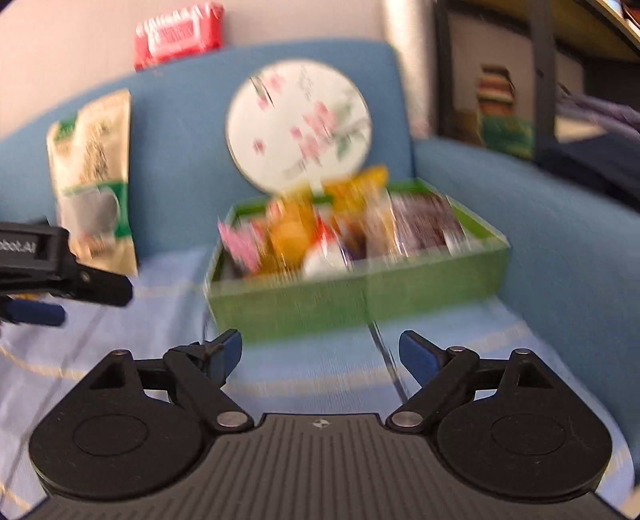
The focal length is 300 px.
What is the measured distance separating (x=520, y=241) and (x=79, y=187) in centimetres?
55.7

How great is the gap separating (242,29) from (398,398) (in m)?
0.597

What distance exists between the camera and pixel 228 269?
296 millimetres

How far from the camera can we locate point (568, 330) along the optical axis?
0.172m

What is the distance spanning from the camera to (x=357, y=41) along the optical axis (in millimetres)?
398

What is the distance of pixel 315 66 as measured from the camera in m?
0.352

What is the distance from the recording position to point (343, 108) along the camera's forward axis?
14.84 inches

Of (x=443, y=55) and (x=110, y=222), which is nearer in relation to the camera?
(x=110, y=222)

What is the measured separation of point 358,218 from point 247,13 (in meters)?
0.462

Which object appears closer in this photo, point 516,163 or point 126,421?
point 126,421

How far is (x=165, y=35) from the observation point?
345 mm

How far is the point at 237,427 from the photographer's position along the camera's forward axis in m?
0.055

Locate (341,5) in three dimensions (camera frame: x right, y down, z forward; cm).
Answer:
(3.4, -48.0, 40.5)

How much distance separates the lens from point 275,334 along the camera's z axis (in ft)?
0.820

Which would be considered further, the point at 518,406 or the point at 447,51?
the point at 447,51

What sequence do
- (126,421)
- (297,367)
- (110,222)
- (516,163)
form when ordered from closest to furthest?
(126,421) < (297,367) < (516,163) < (110,222)

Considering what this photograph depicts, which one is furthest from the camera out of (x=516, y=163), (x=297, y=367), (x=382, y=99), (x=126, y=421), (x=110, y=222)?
(x=382, y=99)

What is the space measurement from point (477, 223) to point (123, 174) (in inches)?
18.60

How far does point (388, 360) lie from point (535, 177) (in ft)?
0.744

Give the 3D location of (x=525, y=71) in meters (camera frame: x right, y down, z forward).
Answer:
(0.479, -0.452, 0.477)

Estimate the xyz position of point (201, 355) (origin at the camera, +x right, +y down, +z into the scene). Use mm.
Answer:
(-40, 31, 89)

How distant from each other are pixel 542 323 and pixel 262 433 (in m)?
0.253

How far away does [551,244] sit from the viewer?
7.47 inches
